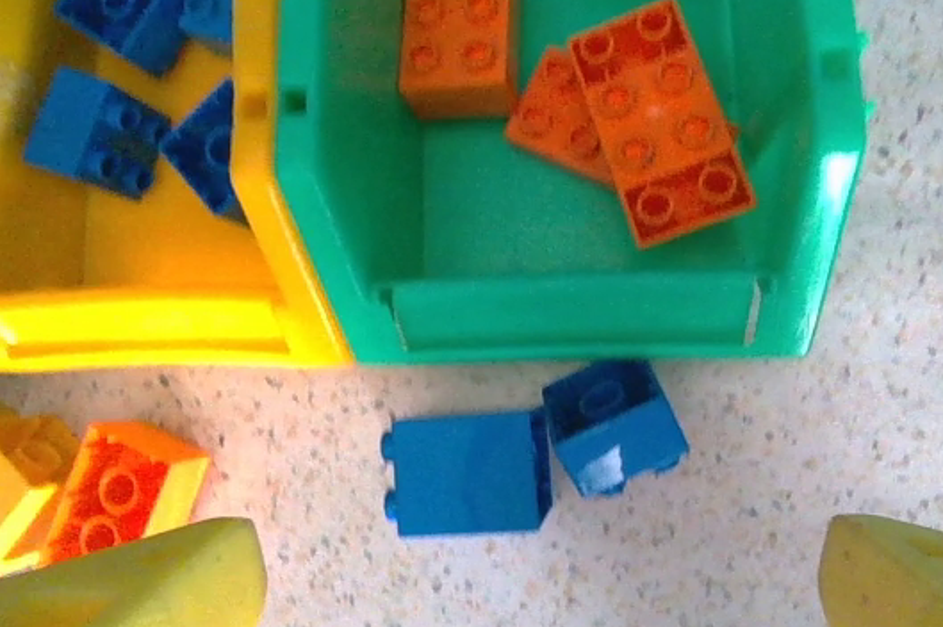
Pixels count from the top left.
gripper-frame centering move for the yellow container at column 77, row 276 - Left by 155 millimeters; down by 26 millimeters
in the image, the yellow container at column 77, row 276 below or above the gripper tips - Above
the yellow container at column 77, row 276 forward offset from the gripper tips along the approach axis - 143 millimeters
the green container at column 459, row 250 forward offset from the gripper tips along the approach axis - 134 millimeters
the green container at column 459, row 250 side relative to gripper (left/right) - Left
